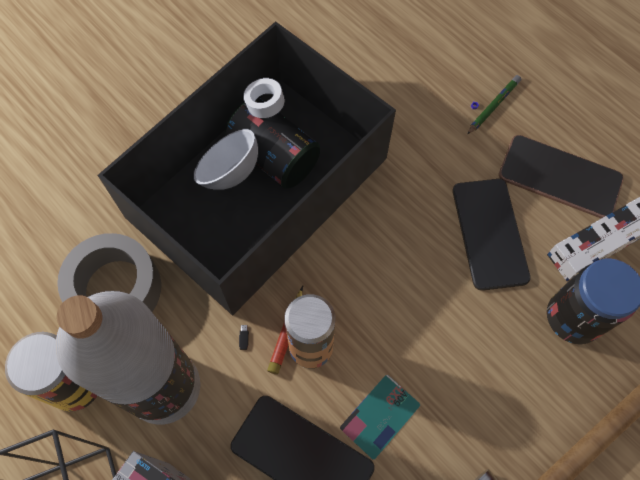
- range the phone @ (490, 235) to the can @ (43, 374): 55.4 cm.
- the phone @ (490, 235) width (real): 7.4 cm.
- the phone @ (490, 235) real-world length: 14.9 cm.
- which nearer the can @ (43, 374) vs the bottle: The bottle.
- the phone @ (490, 235) depth (from camera): 86.3 cm.
